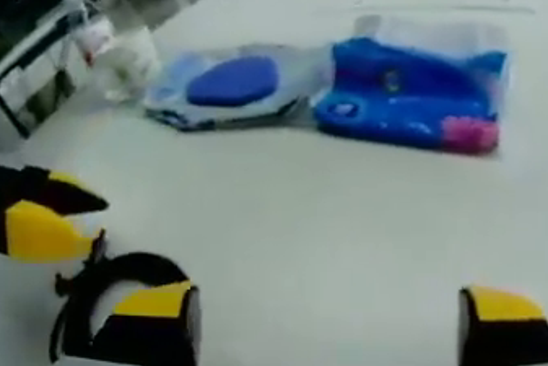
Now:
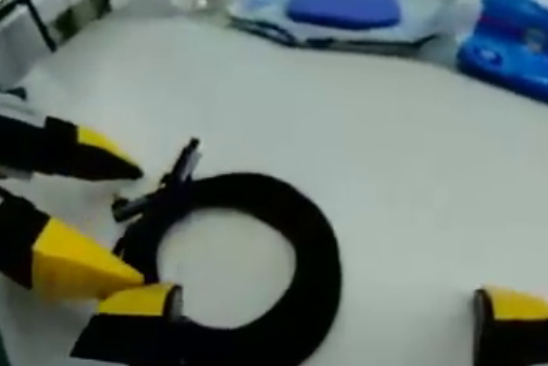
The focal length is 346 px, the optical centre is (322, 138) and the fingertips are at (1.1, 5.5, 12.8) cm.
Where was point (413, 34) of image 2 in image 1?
[279, 103]
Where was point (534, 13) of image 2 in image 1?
[384, 57]
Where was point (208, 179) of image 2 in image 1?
[119, 258]
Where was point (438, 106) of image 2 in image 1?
[293, 170]
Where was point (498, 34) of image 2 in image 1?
[357, 85]
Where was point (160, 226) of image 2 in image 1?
[88, 301]
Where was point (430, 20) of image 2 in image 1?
[303, 81]
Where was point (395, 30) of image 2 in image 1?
[266, 101]
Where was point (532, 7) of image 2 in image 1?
[381, 51]
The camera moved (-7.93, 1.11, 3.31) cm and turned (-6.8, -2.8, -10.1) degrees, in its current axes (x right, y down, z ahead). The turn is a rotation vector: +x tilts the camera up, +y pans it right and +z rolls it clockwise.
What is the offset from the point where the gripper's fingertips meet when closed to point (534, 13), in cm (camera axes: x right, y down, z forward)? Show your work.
In image 1: (384, 57)
Lens distortion: too large to triangulate
Estimated depth ≈ 19.9 cm
Right of the camera ≈ 14.9 cm
Down from the camera ≈ -8.8 cm
Offset = (right, down, depth) − fingertips = (14.9, -8.8, 19.9) − (1.1, 5.5, 12.8) = (13.8, -14.3, 7.1) cm
Would the fingertips close on that exact spot? no
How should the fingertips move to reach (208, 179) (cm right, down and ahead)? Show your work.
In image 1: (119, 258)
Lens distortion: too large to triangulate
Estimated depth ≈ 17.1 cm
Right of the camera ≈ -5.9 cm
Down from the camera ≈ 2.1 cm
Offset = (right, down, depth) − fingertips = (-5.9, 2.1, 17.1) − (1.1, 5.5, 12.8) = (-7.0, -3.4, 4.3) cm
Would the fingertips close on that exact spot? no
